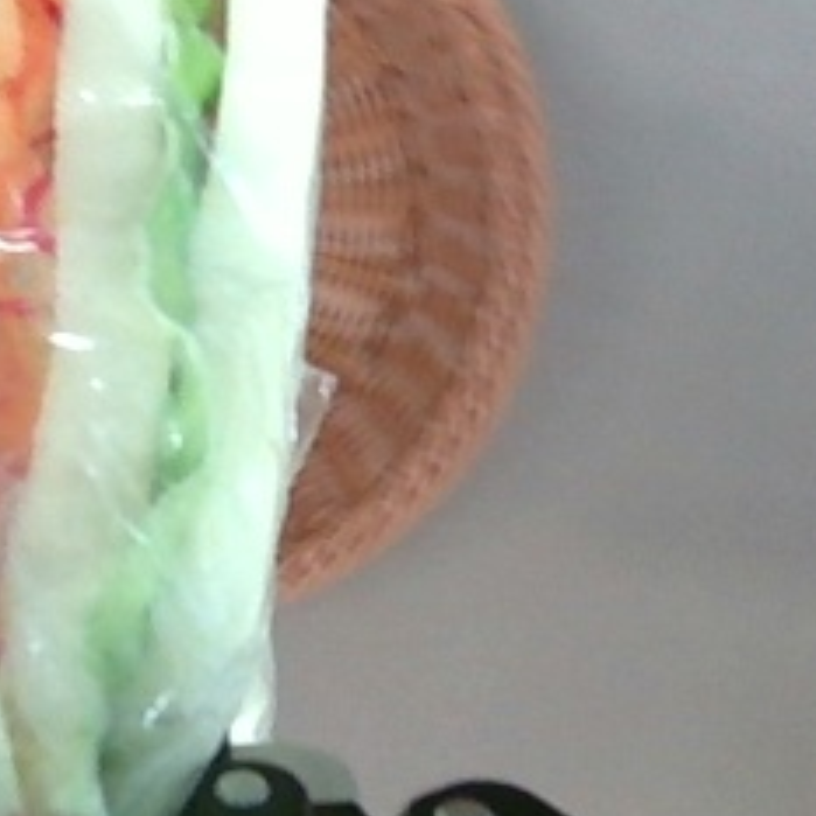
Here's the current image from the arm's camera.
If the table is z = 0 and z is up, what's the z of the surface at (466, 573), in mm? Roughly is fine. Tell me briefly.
Its height is 0 mm.
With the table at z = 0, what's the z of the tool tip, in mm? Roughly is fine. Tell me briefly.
The tips are 328 mm up.
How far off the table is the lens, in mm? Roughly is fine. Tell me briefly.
It's 469 mm up.
